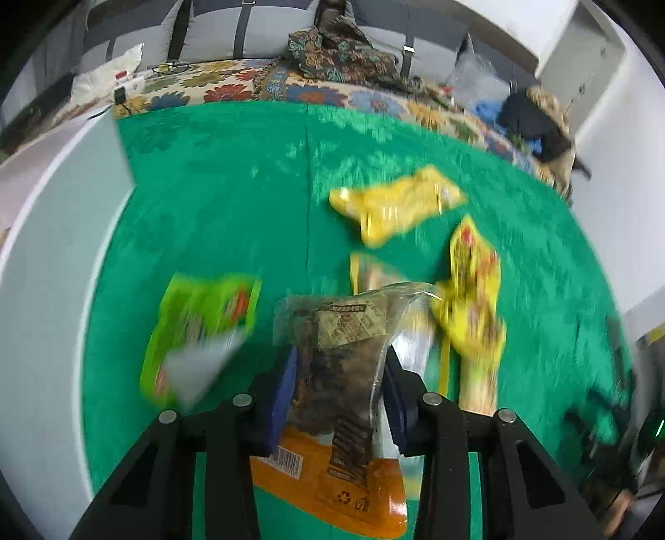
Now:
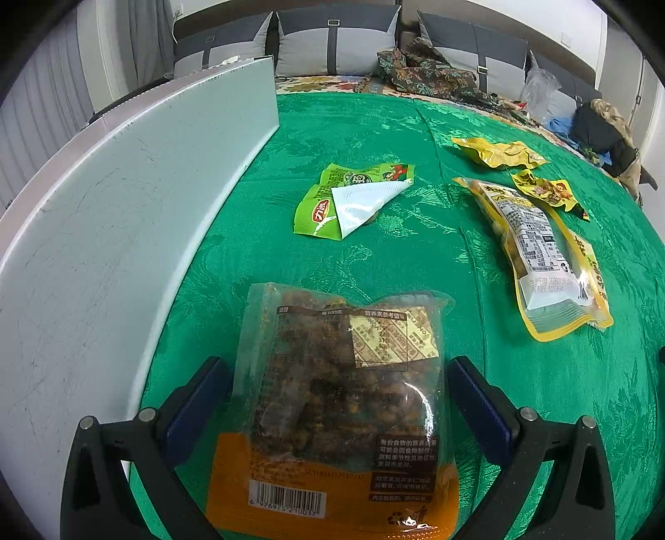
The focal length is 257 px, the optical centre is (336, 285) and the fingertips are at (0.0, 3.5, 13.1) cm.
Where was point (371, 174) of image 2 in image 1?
[209, 310]
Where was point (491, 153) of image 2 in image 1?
[380, 221]
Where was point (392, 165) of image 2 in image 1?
[236, 287]
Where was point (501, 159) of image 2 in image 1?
[393, 226]
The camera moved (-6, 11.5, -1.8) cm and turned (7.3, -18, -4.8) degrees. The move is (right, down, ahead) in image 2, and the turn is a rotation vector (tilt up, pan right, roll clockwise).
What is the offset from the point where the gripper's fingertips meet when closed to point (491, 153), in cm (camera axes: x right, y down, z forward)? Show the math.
In image 1: (380, 221)
Lens distortion: too large to triangulate
Depth by eye ≈ 20.7 cm
Right of the camera ≈ 16.2 cm
Down from the camera ≈ -13.8 cm
From the fingertips = (right, down, depth) - fingertips = (16.2, -13.8, 20.7) - (0.0, 3.5, 13.1) = (16.2, -17.3, 7.6) cm
Would the fingertips close on that exact spot? no
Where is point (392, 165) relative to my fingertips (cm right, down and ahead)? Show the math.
In image 1: (236, 287)
Lens distortion: too large to triangulate
Depth by eye ≈ 18.6 cm
Right of the camera ≈ 4.5 cm
Down from the camera ≈ -9.6 cm
From the fingertips = (right, down, depth) - fingertips = (4.5, -9.6, 18.6) - (0.0, 3.5, 13.1) = (4.5, -13.1, 5.5) cm
Would the fingertips close on that exact spot? no
